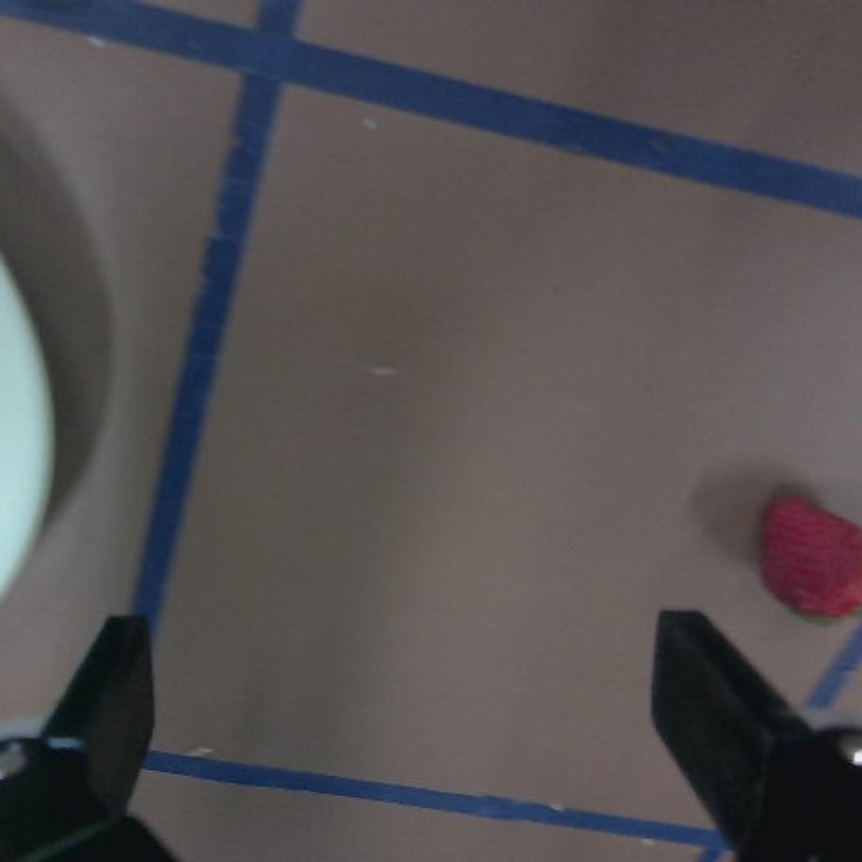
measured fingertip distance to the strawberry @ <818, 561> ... 15.4 centimetres
